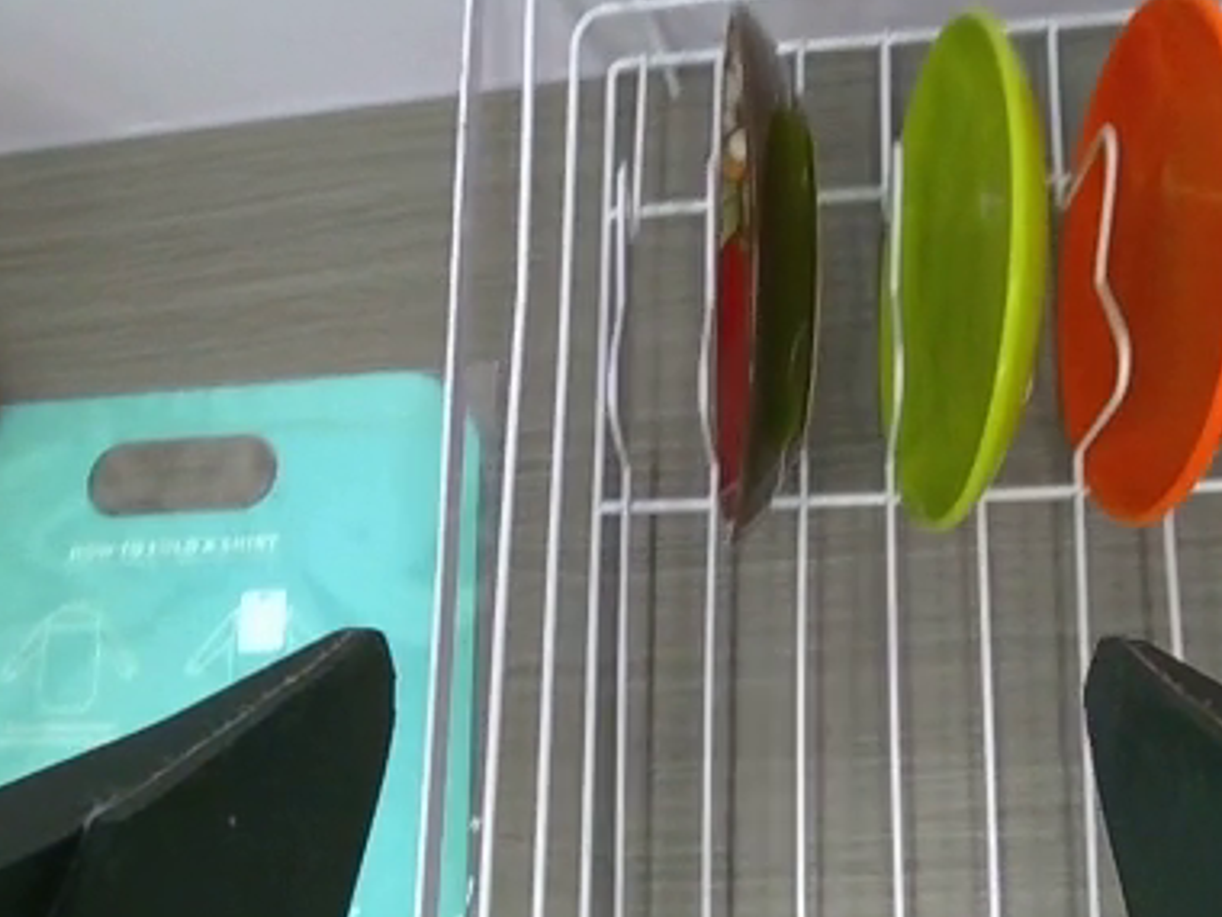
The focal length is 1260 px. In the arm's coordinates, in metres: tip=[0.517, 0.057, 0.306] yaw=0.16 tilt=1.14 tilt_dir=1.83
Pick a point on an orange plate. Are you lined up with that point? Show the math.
Orange plate: at (1181, 98)
Going straight down, the gripper lands at: (917, 770)
Offset right in the picture ≈ 0.086 m
Offset up in the picture ≈ 0.173 m
Picture right, in the arm's axes = (cos(yaw), sin(yaw)) = (cos(0.16), sin(0.16)) = (0.987, 0.159)
Picture up, in the arm's axes = (-sin(yaw), cos(yaw)) = (-0.159, 0.987)
Move = offset right · picture right + offset up · picture up = 0.086 · (0.987, 0.159) + 0.173 · (-0.159, 0.987) = (0.057, 0.184) m
New position = tip + move = (0.517, 0.057) + (0.057, 0.184) = (0.574, 0.241) m
Length of the move = √(0.057² + 0.184²) = 0.193 m
Lined up (within 0.02 m)? 0.193 ≥ 0.02, so no
